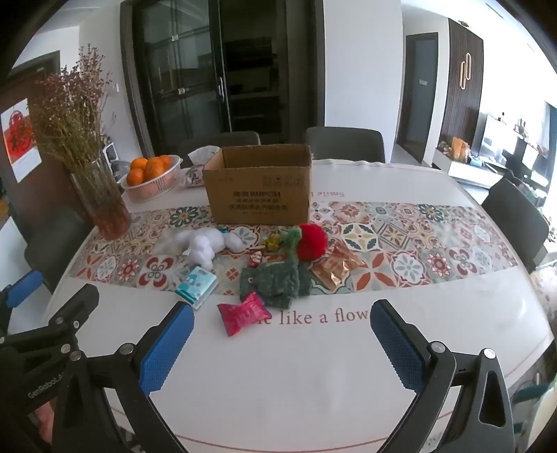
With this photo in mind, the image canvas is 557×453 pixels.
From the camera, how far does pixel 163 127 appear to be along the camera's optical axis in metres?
1.492

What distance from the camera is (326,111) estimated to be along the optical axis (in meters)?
1.339

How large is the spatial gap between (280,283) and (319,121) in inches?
56.32

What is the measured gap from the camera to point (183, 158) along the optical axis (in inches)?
31.50

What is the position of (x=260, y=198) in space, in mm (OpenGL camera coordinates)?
(-46, 89, -456)

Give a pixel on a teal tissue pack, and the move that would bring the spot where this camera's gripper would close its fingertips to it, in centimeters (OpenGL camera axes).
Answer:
[197, 284], offset (-15.4, -4.4, -23.3)

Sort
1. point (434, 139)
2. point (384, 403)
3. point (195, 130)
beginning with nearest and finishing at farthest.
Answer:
point (384, 403) < point (195, 130) < point (434, 139)

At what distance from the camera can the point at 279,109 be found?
5.302 ft

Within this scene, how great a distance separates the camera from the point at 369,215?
53.0 centimetres

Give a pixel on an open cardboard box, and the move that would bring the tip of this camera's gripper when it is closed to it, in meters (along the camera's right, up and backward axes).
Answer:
[259, 190], offset (-0.047, 0.140, -0.312)

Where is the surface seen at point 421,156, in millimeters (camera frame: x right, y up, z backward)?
(2100, 1261, -2562)

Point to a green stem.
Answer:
(292, 237)

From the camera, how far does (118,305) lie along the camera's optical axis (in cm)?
35.2

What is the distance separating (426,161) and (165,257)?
3.254m

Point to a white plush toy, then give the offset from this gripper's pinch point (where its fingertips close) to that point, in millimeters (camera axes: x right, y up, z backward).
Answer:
(202, 247), offset (-154, 21, -265)

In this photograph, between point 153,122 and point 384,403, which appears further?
point 153,122

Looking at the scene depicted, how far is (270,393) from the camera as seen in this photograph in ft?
0.825

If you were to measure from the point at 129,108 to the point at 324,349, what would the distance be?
2.068 metres

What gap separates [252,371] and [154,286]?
0.899 feet

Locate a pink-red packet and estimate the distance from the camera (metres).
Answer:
(242, 314), 0.322 metres

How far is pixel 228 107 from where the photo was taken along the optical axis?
1.414m

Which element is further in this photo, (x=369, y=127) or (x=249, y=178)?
(x=369, y=127)
